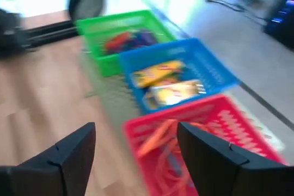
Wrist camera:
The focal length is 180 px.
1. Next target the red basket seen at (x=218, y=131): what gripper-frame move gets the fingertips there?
12.3 cm to the right, 7.6 cm down and 12.0 cm forward.
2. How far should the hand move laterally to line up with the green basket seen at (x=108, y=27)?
4.1 cm to the left or so.
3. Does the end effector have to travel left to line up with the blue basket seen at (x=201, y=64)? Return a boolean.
false
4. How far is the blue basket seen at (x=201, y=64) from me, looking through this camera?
It's roughly 30.4 cm from the lens.
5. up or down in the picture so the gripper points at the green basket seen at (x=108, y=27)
Move up in the image.
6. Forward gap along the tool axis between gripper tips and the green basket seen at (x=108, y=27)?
The green basket seen at (x=108, y=27) is 27.4 cm ahead.
